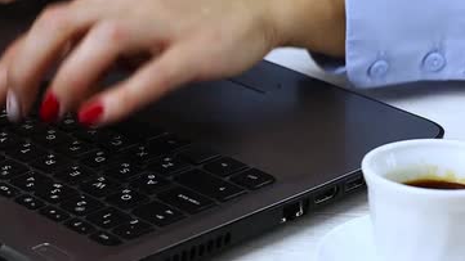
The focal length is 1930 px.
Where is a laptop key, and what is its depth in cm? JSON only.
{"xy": [210, 185], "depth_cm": 99.3}
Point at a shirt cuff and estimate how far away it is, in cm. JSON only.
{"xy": [403, 10], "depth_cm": 119.1}
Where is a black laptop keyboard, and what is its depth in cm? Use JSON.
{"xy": [34, 151], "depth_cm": 103.7}
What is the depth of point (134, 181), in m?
0.994
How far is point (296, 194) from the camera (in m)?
0.989
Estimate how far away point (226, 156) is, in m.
1.032
